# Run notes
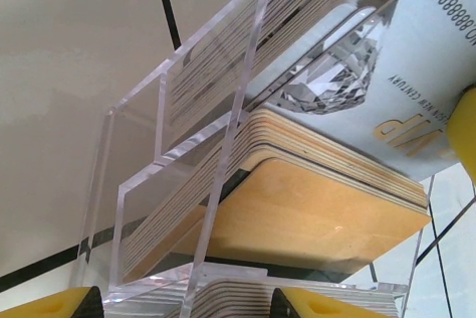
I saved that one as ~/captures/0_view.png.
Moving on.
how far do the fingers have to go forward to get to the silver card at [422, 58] 2.0 centimetres forward.
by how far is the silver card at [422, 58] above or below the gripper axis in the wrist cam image It's 5.4 centimetres up.
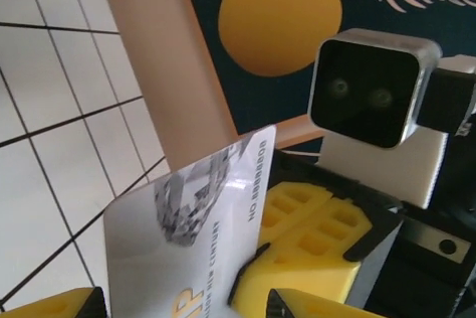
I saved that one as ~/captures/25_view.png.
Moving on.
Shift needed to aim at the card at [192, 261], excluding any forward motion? Move 0.2 centimetres to the right and 0.8 centimetres up to align with the card at [192, 261].
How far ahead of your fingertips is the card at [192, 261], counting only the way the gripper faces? Close to 0.7 centimetres.
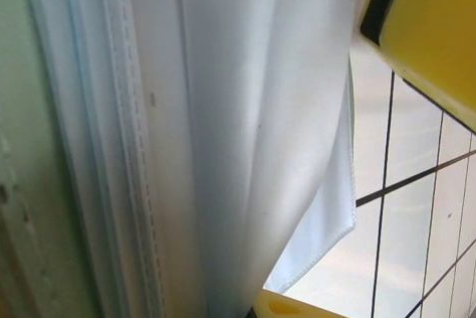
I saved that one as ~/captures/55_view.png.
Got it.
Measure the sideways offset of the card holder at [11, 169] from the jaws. 2.5 centimetres to the left.
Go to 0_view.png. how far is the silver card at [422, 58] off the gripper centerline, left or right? Close to 5.2 centimetres to the right.
